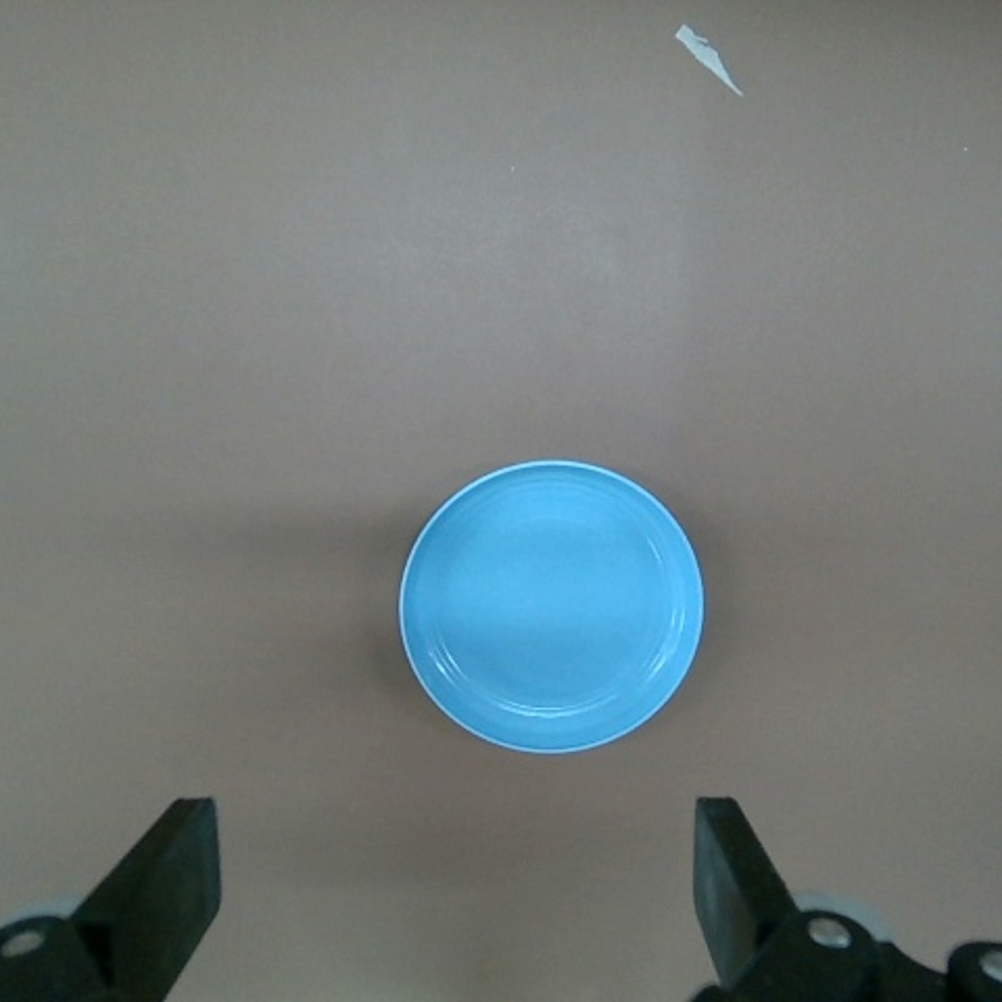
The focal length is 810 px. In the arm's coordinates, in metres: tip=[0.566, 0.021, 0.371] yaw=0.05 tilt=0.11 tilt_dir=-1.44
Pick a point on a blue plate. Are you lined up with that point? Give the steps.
Blue plate: pixel (552, 585)
Spot straight below the gripper: (487, 493)
Error right in the image ≈ 0.041 m
Error up in the image ≈ -0.064 m
Image right, in the arm's axes = (cos(yaw), sin(yaw)) = (cos(0.05), sin(0.05)) = (0.999, 0.050)
Image up, in the arm's axes = (-sin(yaw), cos(yaw)) = (-0.050, 0.999)
Move = error right × image right + error up × image up = 0.041 × (0.999, 0.050) + (-0.064) × (-0.050, 0.999) = (0.044, -0.062) m
Goal = tip + move = (0.566, 0.021) + (0.044, -0.062) = (0.610, -0.041) m
Distance to move = √(0.044² + (-0.062)²) = 0.076 m
Lined up (within 0.02 m)? 0.076 ≥ 0.02, so no
